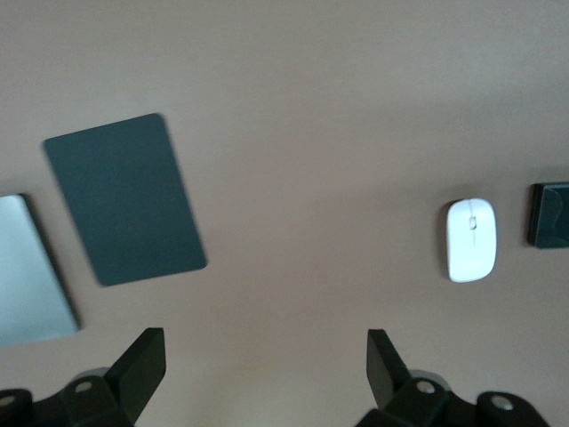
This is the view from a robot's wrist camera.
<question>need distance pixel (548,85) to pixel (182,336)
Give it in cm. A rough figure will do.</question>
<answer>about 57 cm</answer>
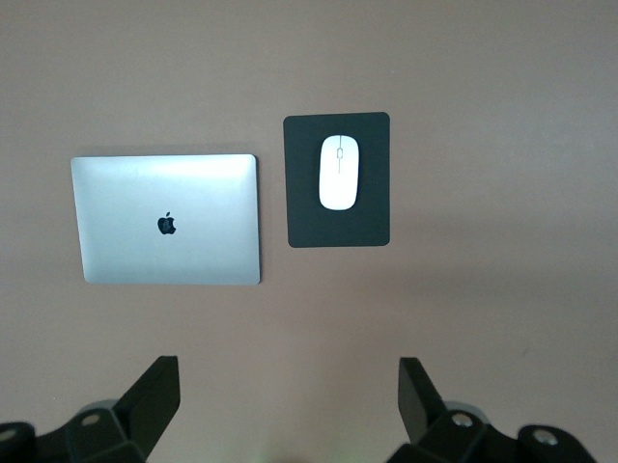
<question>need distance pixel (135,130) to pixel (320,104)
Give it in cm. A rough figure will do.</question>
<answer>about 30 cm</answer>
